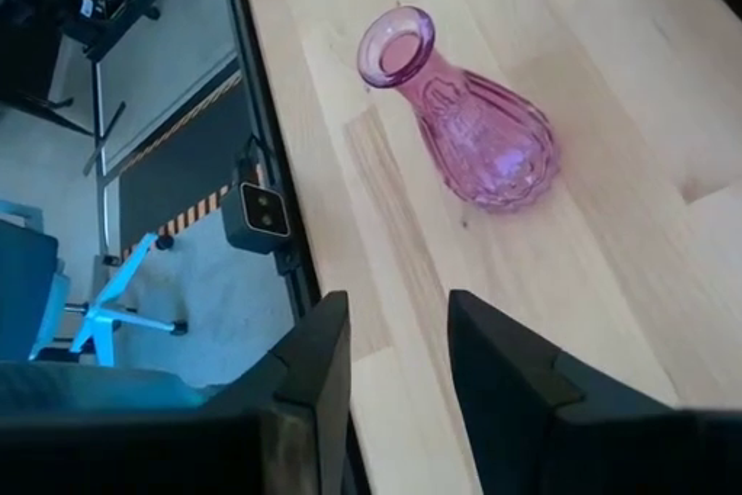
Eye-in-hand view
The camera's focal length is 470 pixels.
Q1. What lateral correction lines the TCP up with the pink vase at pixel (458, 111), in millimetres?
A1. Maybe 37 mm right.

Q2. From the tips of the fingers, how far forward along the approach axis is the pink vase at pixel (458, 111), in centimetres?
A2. The pink vase at pixel (458, 111): 12.9 cm.

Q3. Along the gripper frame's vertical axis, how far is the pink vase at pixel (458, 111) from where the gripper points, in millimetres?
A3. Move 30 mm up.

